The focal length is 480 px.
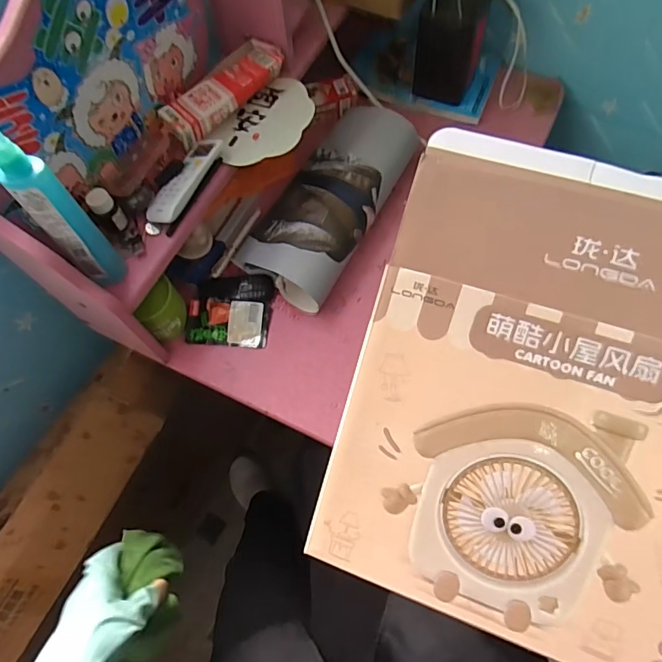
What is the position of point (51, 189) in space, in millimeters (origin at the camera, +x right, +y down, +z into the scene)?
(-252, -128, 435)

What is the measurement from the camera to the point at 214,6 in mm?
659

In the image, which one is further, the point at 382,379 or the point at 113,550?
the point at 113,550

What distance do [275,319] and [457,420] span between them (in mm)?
464

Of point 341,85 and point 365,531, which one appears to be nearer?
point 365,531

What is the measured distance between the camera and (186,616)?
1175 mm

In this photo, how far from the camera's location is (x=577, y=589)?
0.239 metres

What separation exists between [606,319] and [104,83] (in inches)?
21.67

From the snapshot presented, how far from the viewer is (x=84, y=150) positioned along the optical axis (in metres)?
0.537

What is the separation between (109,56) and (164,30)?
0.096 m

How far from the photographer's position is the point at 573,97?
0.891 metres

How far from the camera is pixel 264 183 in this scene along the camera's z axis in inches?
30.03

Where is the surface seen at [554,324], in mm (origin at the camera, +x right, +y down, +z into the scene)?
(106, -3, 229)

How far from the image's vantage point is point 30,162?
0.413 metres

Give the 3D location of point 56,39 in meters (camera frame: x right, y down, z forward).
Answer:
(-0.260, -0.276, 0.457)

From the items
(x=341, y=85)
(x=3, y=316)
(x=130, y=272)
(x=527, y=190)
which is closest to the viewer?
(x=527, y=190)

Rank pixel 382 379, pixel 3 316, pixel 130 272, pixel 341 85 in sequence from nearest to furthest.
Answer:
pixel 382 379
pixel 130 272
pixel 3 316
pixel 341 85

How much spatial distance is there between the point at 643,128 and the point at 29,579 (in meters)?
1.206

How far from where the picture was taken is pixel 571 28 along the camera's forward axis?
2.622ft

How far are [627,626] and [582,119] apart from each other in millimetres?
934

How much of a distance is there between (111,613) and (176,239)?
0.397 metres

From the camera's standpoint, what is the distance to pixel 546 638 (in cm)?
24.4

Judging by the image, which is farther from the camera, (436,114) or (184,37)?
(436,114)
